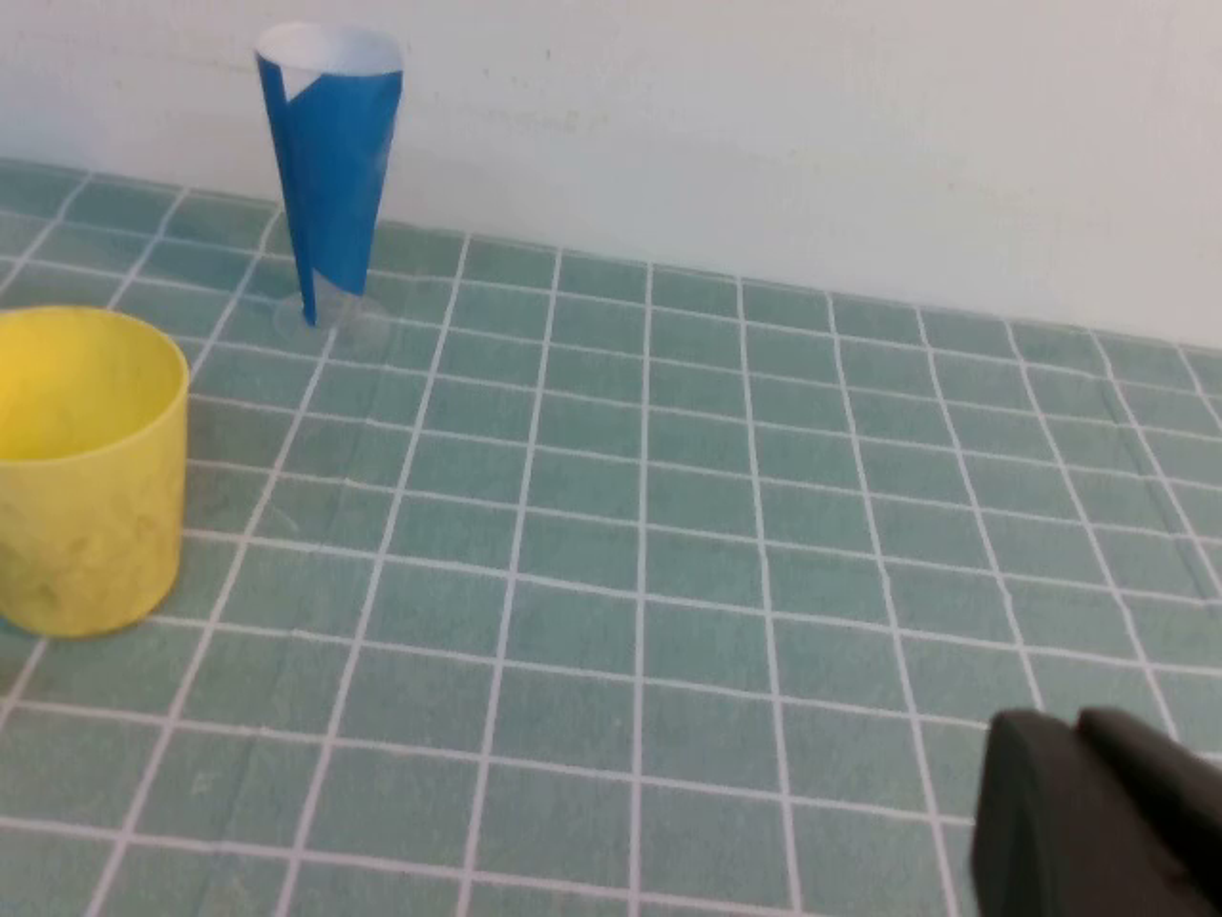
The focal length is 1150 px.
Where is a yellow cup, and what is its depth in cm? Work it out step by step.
Pixel: (96, 381)
Edge pixels: (94, 308), (94, 633)
Size in the image = 633 - 308 = 325 px
Physical size ~ 10.7 cm
Distance from the camera = focal length * physical size / size in the image = 1150 * 10.7 / 325 = 37.9 cm
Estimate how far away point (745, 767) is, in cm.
39.5
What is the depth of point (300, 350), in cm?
53.3
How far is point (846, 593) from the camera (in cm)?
46.9
